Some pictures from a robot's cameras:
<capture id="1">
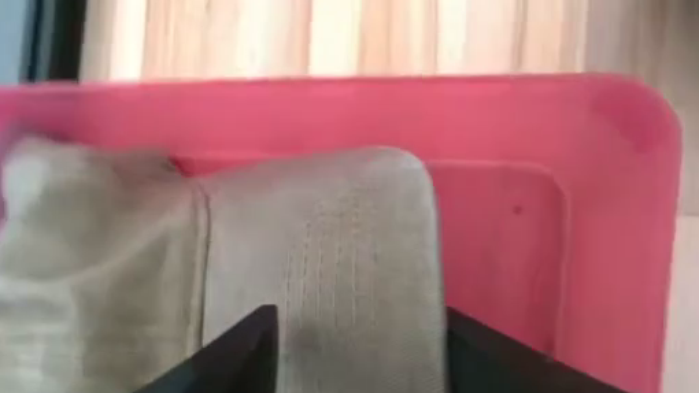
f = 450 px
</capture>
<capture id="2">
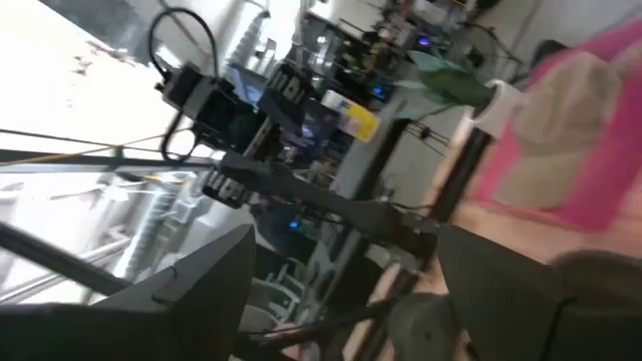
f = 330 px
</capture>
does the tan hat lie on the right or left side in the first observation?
left
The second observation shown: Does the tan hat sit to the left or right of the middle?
right
